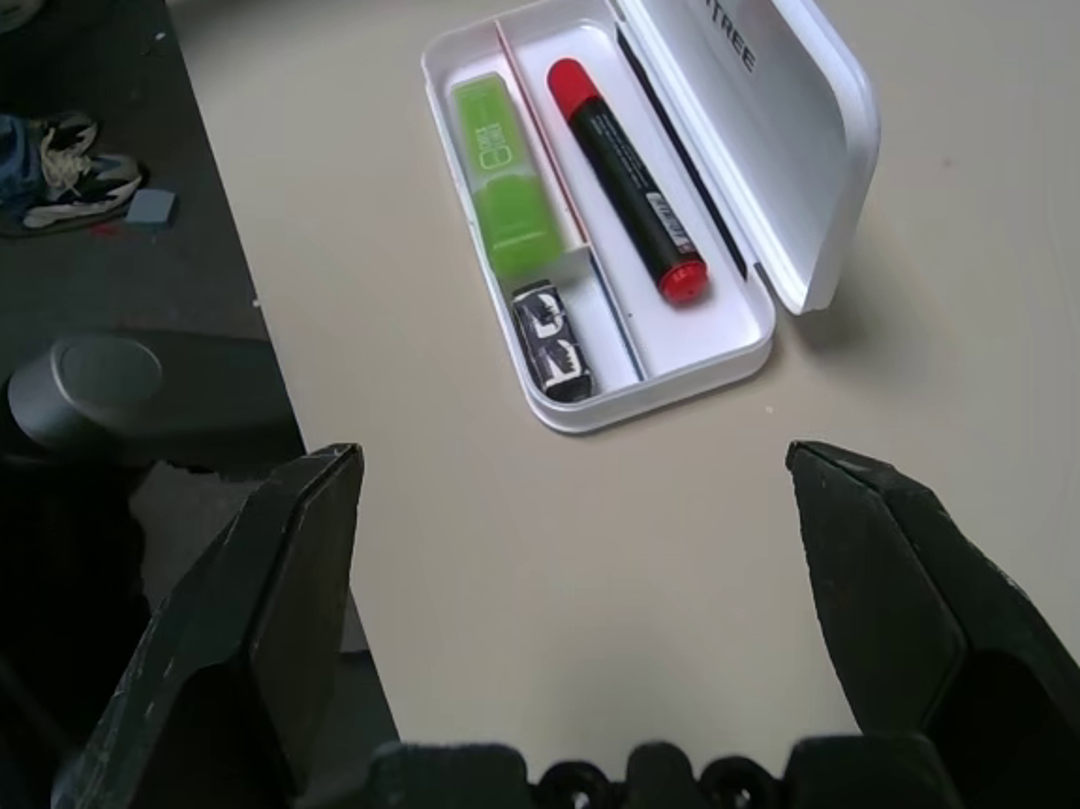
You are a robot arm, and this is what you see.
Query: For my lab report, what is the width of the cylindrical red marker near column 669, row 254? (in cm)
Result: ~1.7 cm
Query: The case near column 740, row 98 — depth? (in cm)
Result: ~23.6 cm
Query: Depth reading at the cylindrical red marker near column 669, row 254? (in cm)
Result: ~25.5 cm
